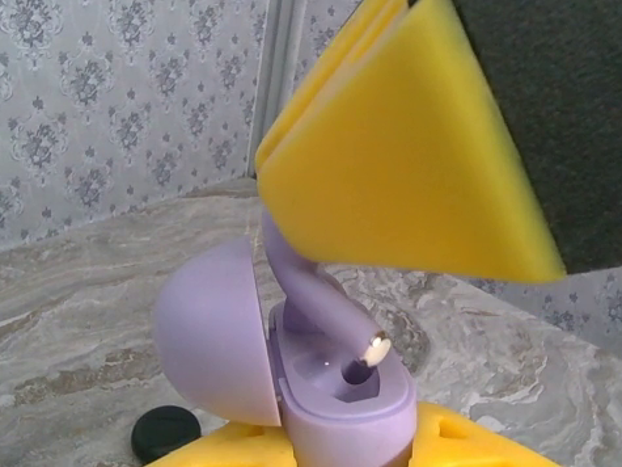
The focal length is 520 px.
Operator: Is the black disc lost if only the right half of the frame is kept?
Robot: Yes.
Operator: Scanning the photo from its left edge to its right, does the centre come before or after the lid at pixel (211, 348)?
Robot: After.
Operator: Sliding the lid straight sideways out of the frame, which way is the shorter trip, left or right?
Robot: Left.
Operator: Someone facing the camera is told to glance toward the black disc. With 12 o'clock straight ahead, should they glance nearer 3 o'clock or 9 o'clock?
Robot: 3 o'clock.
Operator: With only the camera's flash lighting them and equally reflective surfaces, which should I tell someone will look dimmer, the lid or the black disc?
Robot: The black disc.
